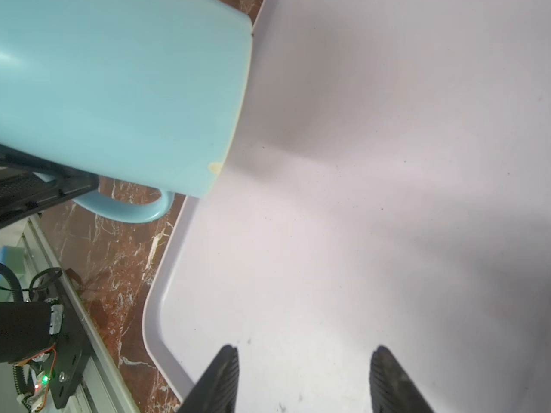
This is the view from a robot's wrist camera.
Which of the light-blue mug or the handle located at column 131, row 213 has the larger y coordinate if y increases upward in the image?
the light-blue mug
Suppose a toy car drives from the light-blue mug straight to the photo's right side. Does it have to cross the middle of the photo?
yes
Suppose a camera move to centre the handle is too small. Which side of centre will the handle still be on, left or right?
left
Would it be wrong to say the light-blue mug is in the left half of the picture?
no
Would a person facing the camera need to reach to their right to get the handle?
yes
